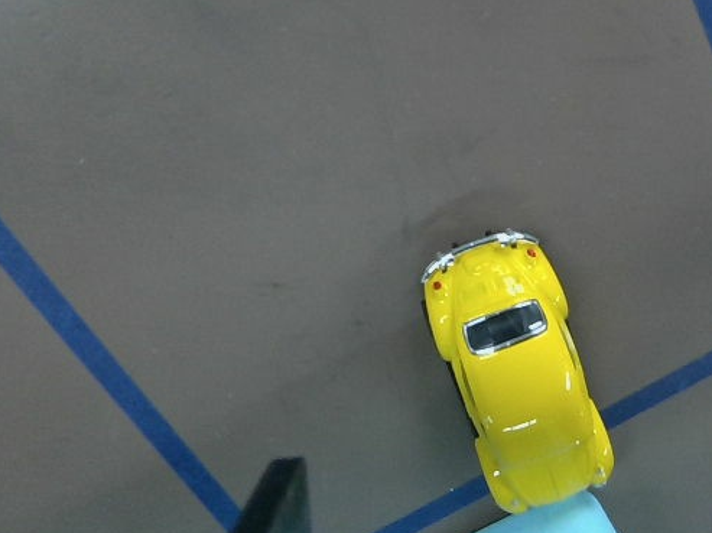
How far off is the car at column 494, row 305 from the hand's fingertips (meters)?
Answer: 0.060 meters
